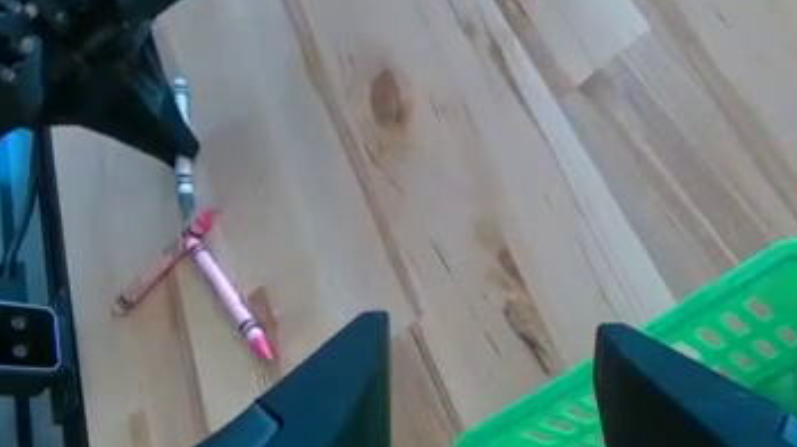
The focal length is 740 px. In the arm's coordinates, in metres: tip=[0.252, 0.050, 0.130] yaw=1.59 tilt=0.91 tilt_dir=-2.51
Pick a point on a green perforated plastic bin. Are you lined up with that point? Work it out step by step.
Green perforated plastic bin: at (793, 380)
Spot straight below the gripper: (767, 418)
Offset right in the picture ≈ 0.009 m
Offset up in the picture ≈ 0.010 m
Picture right, in the arm's axes = (cos(yaw), sin(yaw)) = (cos(1.59), sin(1.59)) = (-0.019, 1.000)
Picture up, in the arm's axes = (-sin(yaw), cos(yaw)) = (-1.000, -0.019)
Move = offset right × picture right + offset up × picture up = 0.009 × (-0.019, 1.000) + 0.010 × (-1.000, -0.019) = (-0.010, 0.009) m
Target = tip + move = (0.252, 0.050) + (-0.010, 0.009) = (0.242, 0.059) m
Distance to move = √((-0.010)² + 0.009²) = 0.013 m
Lined up (within 0.02 m)? 0.013 < 0.02, so yes
